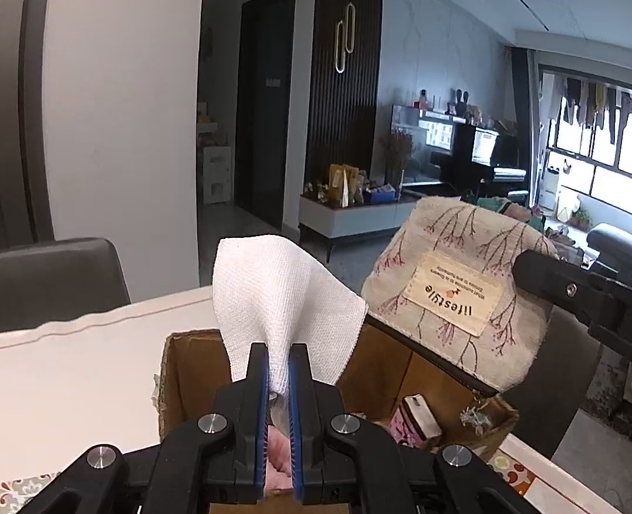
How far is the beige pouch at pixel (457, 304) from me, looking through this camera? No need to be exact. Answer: ~16 centimetres
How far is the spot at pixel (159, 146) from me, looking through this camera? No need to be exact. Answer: ~120 centimetres
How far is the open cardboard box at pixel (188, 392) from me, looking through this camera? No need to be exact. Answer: ~28 centimetres
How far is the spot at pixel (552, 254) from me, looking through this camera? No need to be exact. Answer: ~14 centimetres
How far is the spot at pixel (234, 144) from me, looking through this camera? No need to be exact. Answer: ~339 centimetres
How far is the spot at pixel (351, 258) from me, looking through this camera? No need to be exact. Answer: ~258 centimetres
